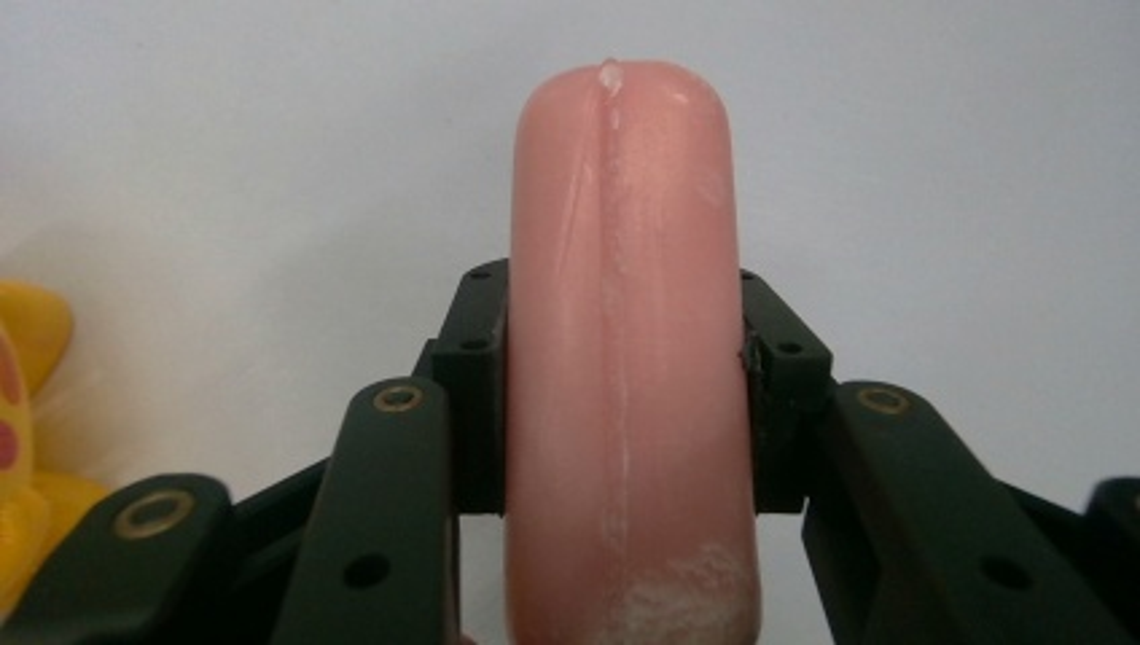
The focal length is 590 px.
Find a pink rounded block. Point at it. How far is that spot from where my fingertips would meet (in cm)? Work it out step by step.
Where the fingertips would meet: pixel (596, 297), depth ~ 10.8 cm
Pink rounded block: pixel (630, 530), depth ~ 7.4 cm
Forward = object depth - fingertip depth = 7.4 - 10.8 = -3.4 cm
Right of the fingertips ~ 0.3 cm
Down from the fingertips ~ 3.1 cm
Distance = sqrt(forward**2 + right**2 + down**2) = sqrt((-3.4)**2 + 0.3**2 + 3.1**2) = 4.6 cm
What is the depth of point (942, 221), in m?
0.182
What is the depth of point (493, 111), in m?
0.188
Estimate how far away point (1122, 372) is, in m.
0.171
